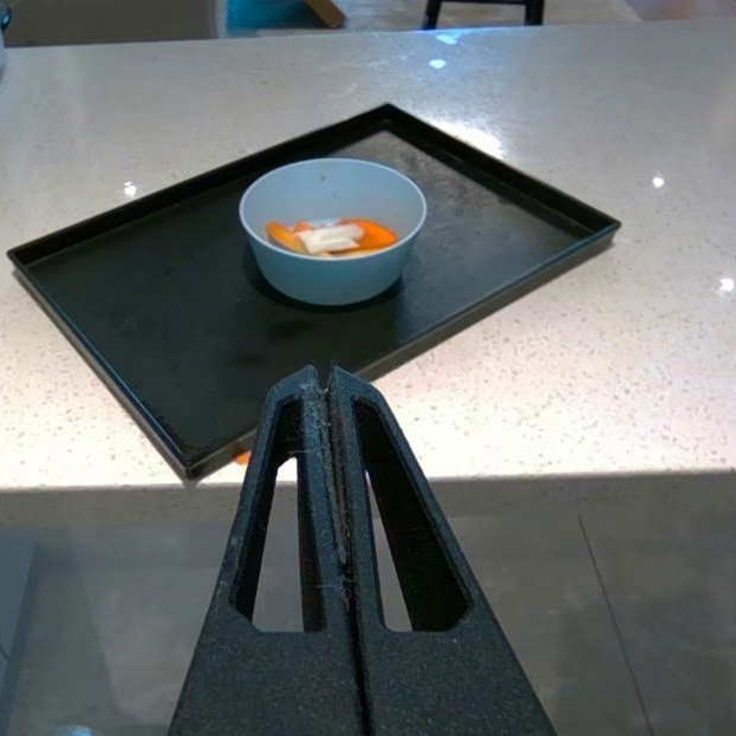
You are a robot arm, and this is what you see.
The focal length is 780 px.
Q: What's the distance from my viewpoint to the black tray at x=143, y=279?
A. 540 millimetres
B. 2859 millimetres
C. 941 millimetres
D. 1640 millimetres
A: A.
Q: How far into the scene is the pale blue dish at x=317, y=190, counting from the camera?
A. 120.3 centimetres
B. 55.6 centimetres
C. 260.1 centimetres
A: B.
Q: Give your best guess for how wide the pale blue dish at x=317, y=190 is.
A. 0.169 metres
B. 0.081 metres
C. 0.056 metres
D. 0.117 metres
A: D.
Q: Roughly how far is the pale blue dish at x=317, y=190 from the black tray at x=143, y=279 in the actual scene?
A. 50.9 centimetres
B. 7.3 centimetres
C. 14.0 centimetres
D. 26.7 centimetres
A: C.
